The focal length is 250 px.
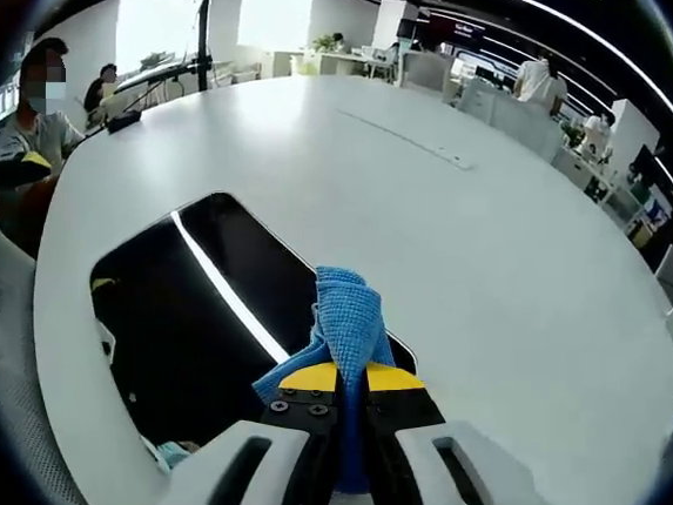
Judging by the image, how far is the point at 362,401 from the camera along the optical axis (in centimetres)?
8.3

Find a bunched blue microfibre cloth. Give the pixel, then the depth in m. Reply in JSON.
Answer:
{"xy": [347, 320], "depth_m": 0.101}

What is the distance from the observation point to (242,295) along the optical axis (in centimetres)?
14.8

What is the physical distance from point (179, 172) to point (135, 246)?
125mm

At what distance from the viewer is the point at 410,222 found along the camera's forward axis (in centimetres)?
22.4

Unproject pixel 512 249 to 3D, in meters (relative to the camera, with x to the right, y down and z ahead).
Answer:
(0.195, -0.003, 0.224)

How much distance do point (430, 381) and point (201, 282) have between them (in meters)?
0.160

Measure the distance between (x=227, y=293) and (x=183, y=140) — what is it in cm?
30.8

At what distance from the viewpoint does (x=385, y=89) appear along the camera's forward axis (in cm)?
76.2

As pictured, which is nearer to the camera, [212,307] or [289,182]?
[212,307]

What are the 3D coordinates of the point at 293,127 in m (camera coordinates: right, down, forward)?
(-0.070, -0.200, 0.356)

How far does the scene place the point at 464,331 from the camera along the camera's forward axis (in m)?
0.152

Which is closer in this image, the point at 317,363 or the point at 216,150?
the point at 317,363

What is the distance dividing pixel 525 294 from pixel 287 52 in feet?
15.928

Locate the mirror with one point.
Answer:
(183, 320)

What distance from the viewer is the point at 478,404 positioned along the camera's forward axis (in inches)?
4.54

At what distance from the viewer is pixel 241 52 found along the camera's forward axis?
311.6cm

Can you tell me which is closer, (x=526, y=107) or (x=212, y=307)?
(x=212, y=307)

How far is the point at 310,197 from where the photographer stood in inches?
9.05
